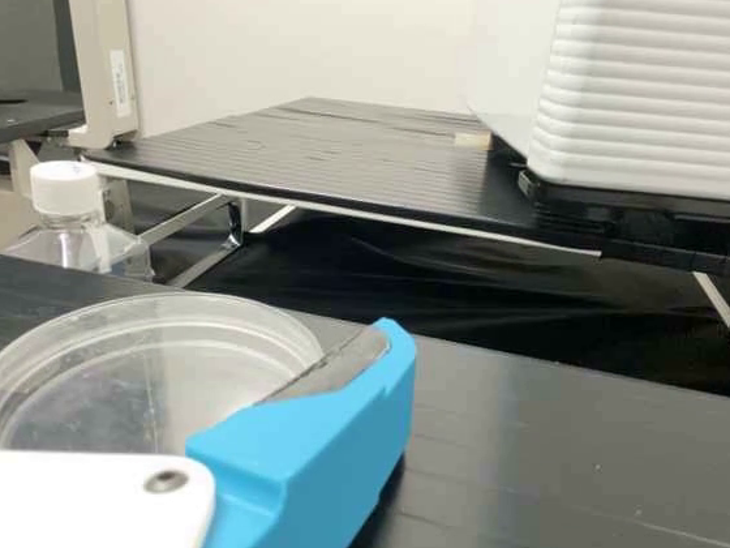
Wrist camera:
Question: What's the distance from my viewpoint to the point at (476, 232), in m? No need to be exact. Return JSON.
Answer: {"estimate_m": 0.41}

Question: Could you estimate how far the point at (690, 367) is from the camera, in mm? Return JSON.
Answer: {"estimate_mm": 586}

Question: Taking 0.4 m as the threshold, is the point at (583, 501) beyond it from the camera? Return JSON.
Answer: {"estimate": false}

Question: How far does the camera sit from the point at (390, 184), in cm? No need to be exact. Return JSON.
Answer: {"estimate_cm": 47}

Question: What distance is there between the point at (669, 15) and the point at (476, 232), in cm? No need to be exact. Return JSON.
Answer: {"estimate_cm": 17}

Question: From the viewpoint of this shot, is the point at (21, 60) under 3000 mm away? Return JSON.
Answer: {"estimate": true}

